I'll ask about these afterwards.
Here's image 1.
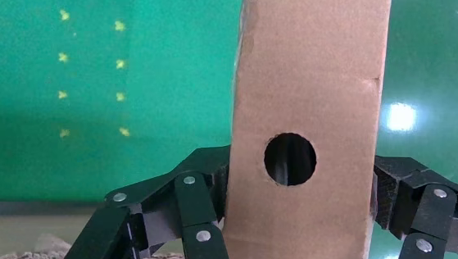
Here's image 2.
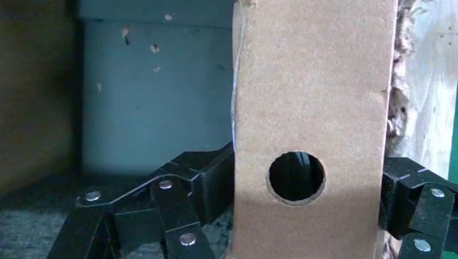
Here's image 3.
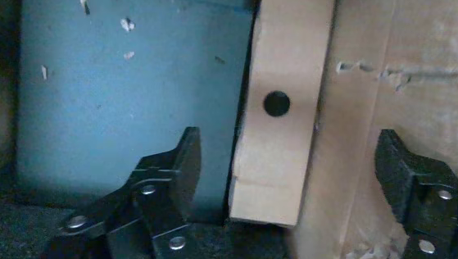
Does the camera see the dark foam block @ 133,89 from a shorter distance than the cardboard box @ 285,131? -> No
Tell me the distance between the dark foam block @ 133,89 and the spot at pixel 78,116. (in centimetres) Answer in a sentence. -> I get 5 cm.
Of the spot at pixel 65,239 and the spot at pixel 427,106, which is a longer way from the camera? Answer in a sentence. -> The spot at pixel 427,106 is farther.
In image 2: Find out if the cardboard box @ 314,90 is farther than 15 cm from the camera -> No
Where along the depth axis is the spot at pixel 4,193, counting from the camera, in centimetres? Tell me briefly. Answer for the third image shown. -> About 30 cm from the camera.
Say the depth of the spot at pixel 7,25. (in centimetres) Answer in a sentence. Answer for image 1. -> It's about 50 cm away.
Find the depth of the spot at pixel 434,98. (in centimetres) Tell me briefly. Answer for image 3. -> About 13 cm from the camera.
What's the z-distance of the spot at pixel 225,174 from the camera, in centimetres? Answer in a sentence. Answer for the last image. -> The depth is 31 cm.
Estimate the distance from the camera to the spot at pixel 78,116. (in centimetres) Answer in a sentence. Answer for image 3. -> It's 29 cm away.
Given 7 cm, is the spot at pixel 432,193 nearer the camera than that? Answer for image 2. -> No
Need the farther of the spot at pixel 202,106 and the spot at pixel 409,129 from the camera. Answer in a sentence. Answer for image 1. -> The spot at pixel 409,129 is more distant.
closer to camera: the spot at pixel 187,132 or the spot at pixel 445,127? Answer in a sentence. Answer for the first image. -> The spot at pixel 187,132 is nearer.
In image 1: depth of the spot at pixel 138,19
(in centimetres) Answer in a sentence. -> The camera is 56 cm from the spot at pixel 138,19.
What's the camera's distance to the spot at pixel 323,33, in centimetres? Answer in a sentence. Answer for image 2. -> Its depth is about 11 cm.
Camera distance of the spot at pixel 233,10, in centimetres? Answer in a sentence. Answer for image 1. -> The camera is 60 cm from the spot at pixel 233,10.
